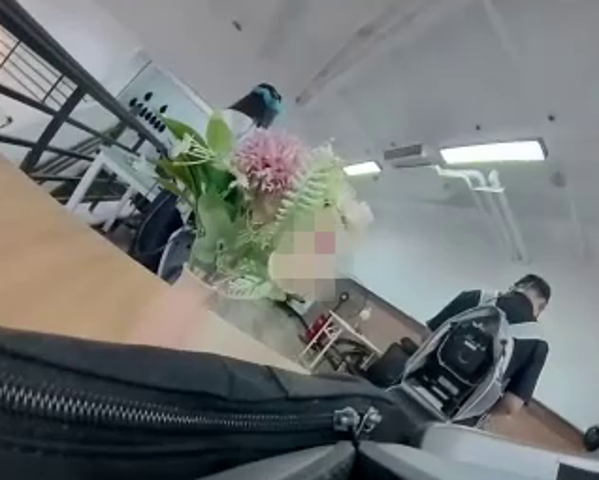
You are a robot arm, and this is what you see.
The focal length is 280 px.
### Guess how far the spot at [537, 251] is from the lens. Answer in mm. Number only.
2828

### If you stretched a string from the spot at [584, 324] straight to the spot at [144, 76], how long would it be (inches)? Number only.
332.8

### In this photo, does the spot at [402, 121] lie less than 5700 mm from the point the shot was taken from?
Yes.

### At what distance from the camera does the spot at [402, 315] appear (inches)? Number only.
145.7

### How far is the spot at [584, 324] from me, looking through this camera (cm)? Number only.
190.4

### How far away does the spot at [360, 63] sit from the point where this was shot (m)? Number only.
3.600

